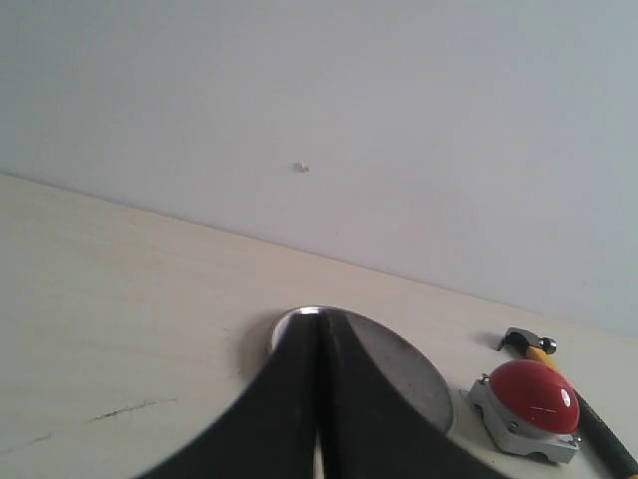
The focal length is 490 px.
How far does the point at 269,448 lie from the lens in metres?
0.06

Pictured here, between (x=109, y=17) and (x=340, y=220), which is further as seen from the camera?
(x=340, y=220)

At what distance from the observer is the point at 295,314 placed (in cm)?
53.9

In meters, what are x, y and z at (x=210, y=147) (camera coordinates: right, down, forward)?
(-0.140, -0.093, 0.649)

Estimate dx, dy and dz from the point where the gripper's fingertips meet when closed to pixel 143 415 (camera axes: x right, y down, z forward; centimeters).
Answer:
(-13.1, 11.5, 24.8)

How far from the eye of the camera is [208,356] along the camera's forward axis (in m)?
0.45

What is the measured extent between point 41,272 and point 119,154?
8.22 inches

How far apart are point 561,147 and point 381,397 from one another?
0.76 meters

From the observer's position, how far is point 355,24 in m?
0.61

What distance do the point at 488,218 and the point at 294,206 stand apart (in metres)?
0.31

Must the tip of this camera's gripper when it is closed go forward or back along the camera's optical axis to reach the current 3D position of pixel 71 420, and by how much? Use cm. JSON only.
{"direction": "forward", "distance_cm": 22.3}

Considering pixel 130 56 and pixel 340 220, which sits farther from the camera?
pixel 340 220

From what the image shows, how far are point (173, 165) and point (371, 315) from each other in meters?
0.33

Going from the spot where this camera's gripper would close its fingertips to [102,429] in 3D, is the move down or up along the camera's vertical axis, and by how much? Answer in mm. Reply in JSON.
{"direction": "down", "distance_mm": 115}

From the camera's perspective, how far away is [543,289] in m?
0.85

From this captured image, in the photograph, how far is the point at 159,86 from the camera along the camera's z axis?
0.61 metres

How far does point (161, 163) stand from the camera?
0.65 metres

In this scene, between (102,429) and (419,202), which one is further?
(419,202)

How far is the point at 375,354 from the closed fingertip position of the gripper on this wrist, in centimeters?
45.4

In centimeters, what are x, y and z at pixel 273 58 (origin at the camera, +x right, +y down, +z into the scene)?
(-5.4, -19.8, 61.3)

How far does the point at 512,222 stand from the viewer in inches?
30.75

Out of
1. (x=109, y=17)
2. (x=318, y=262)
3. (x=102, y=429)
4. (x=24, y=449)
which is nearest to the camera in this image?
(x=24, y=449)

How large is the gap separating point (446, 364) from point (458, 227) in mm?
245

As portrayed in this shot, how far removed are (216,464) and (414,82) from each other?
648 mm

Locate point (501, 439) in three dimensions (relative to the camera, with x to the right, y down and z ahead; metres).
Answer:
(0.182, 0.218, 0.488)

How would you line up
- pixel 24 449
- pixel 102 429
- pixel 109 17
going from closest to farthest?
pixel 24 449 < pixel 102 429 < pixel 109 17

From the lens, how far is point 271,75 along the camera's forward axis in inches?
24.48
